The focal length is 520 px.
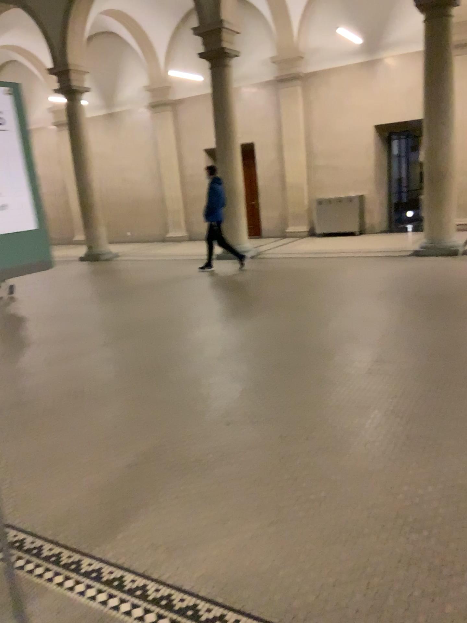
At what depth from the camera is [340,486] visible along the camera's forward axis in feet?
8.73

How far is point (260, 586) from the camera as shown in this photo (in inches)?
80.8

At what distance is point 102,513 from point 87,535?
161 mm

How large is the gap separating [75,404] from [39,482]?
111 cm

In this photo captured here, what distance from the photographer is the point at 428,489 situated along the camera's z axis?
8.43 ft

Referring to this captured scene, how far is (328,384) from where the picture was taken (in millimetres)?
3975

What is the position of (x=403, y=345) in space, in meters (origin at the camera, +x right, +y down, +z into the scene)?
(1.52, 0.36, 4.62)

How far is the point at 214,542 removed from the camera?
7.64 feet

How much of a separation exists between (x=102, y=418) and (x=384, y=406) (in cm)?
198

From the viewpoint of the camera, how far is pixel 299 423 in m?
3.39

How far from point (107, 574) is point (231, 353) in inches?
110

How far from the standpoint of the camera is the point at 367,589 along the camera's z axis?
200 centimetres

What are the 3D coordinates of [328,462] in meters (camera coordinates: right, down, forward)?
(0.53, 0.88, 2.90)

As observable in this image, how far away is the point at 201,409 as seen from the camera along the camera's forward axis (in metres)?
3.75

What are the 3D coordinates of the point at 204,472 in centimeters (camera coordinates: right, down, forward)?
(-16, 94, 291)

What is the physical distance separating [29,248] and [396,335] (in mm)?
4277

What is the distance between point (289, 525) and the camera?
7.86ft
